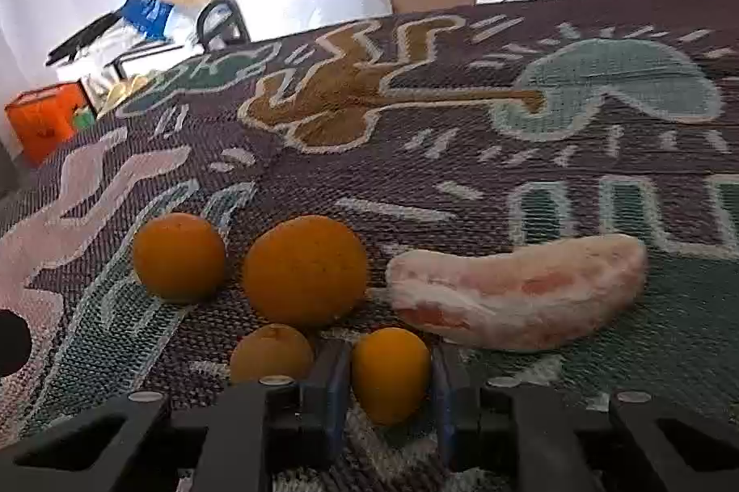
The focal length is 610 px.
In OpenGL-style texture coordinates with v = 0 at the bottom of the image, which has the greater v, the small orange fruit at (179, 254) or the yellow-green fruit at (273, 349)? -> the small orange fruit
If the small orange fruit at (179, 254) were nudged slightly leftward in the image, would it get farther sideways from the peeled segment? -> yes
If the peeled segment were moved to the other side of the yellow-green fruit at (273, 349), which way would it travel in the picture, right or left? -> left
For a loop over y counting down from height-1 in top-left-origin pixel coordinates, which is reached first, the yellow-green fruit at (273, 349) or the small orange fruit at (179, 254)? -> the yellow-green fruit
